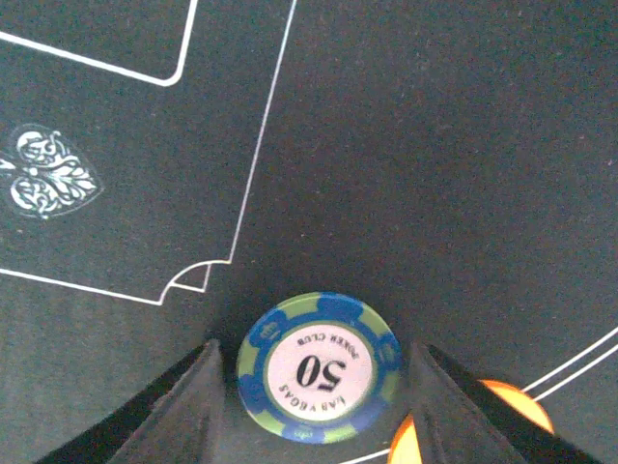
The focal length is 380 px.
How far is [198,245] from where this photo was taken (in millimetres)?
89

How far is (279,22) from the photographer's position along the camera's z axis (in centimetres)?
8.1

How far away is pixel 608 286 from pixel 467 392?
6.9 centimetres

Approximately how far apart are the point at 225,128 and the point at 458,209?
0.196 ft

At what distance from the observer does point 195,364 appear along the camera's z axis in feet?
0.248

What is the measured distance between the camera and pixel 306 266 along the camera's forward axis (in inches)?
3.68

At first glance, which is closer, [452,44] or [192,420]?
[192,420]

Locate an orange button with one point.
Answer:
(523, 403)

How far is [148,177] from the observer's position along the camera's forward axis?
85mm

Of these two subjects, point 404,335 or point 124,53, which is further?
point 404,335

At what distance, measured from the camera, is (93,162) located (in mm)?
83

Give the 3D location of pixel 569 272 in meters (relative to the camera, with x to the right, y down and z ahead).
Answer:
(0.072, 0.011, 0.102)

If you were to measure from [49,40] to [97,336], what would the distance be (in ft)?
0.218

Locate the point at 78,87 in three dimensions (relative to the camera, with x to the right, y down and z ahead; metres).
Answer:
(-0.048, -0.031, 0.079)

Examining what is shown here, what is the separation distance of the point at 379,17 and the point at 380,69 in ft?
0.035

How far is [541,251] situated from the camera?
0.328 feet

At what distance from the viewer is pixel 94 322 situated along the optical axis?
0.297 ft

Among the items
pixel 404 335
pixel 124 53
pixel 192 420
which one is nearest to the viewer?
pixel 192 420
